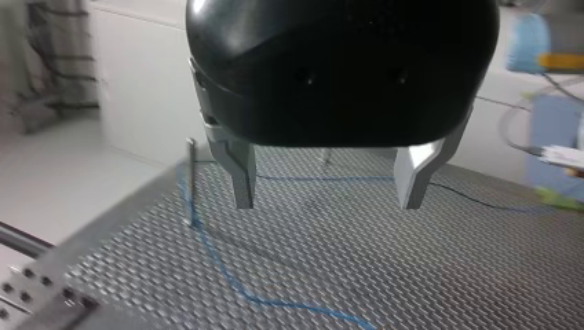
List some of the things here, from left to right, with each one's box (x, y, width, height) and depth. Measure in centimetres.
metal post: [0, 221, 54, 37], 64.2 cm
white cabinet: [91, 0, 118, 165], 182.5 cm
metal post: [187, 139, 10, 66], 59.6 cm
blue cable: [256, 173, 298, 41], 85.7 cm
metal post: [321, 148, 11, 17], 93.9 cm
white cable connector: [540, 146, 44, 24], 58.0 cm

